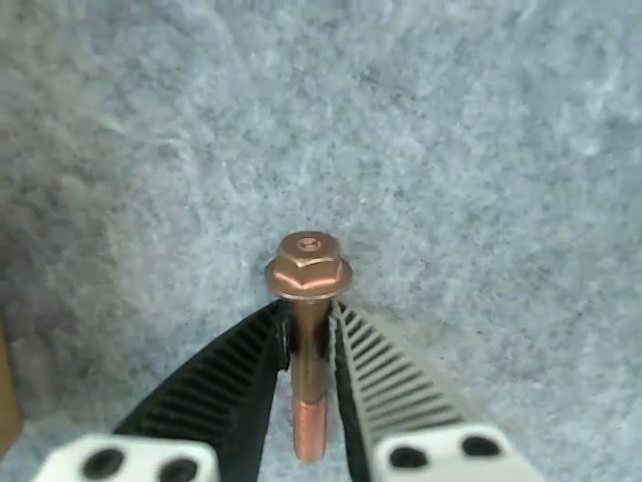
Query: What distance is there between the bolt at (309, 276) and the point at (612, 402)?
Result: 0.110 m
Query: how far is the point at (25, 127) from the point at (19, 426) in real life
Result: 0.083 m
Query: Estimate depth: the point at (453, 25).
Result: 0.097 m
Query: The bolt at (309, 276) — depth?
Result: 0.105 m
Query: the depth at the point at (605, 125)?
Result: 0.106 m
Query: What depth does the camera see the point at (612, 402) at?
Result: 0.142 m
